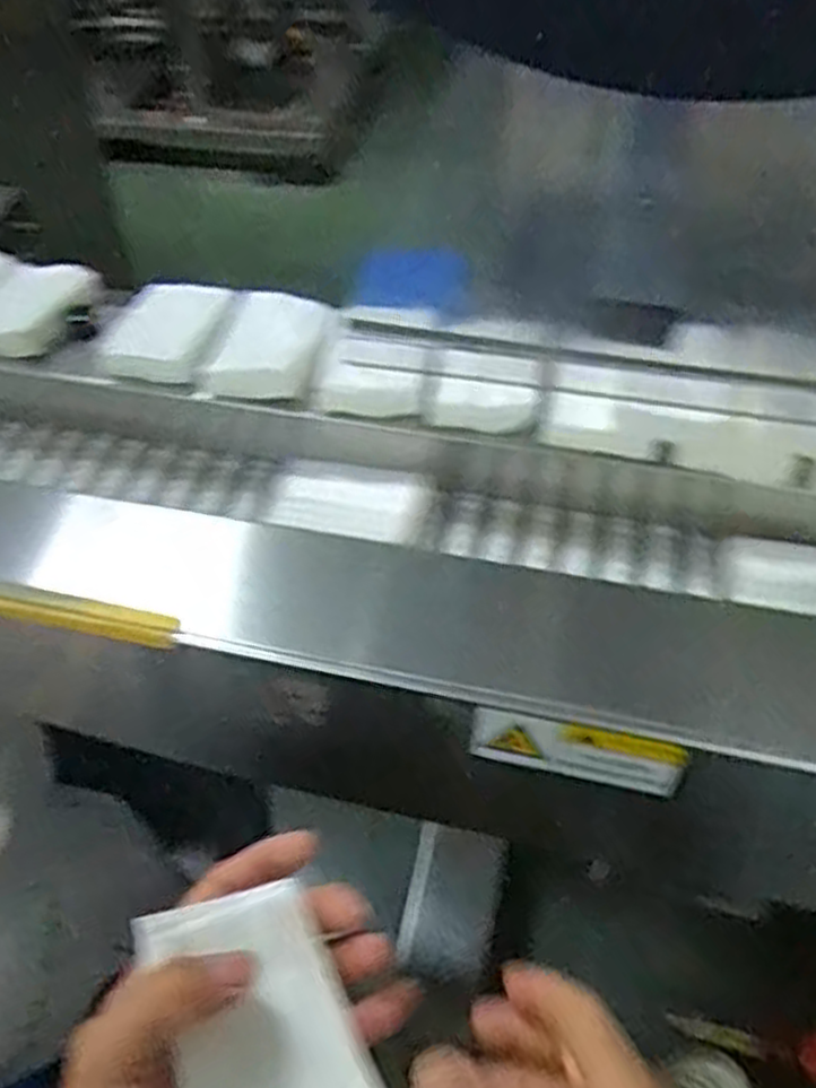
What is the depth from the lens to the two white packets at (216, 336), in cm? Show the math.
Edges: (104, 330), (323, 352)
Actual size across the line of sight: about 16.8 cm
Apparent size = sqrt((323 - 104)^2 + (352 - 330)^2) = 220 px
Focal length: about 900 px
Distance from the camera = focal length * actual size / apparent size = 900 * 16.8 / 220 = 68.7 cm
